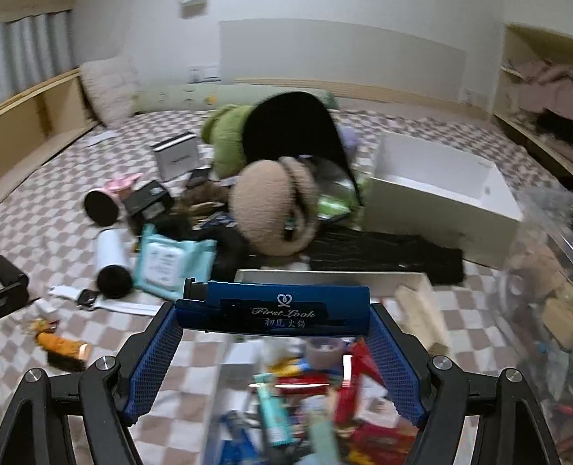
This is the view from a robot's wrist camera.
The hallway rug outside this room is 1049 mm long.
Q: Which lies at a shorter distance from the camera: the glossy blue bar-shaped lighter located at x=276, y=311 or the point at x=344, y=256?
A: The glossy blue bar-shaped lighter located at x=276, y=311
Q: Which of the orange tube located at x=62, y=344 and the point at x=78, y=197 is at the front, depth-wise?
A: The orange tube located at x=62, y=344
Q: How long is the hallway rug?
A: The hallway rug is 1049 mm long.
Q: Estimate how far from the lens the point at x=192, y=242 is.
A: 0.386 meters
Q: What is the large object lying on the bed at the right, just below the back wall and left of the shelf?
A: An open white box
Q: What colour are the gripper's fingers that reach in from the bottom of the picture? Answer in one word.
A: Black
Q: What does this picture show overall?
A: A robot gripper holds a shiny dark blue object above a checked bed cluttered with a box of colourful small items, soft toys, bags and other household things.
